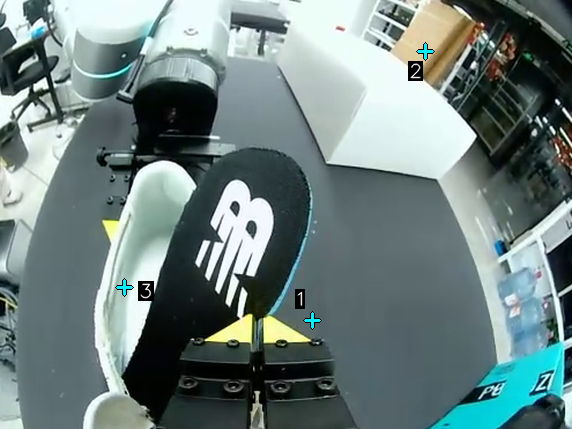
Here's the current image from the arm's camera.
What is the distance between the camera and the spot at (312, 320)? 9.0 in
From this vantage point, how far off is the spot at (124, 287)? 5.5 in
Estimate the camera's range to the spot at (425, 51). 85.6 in
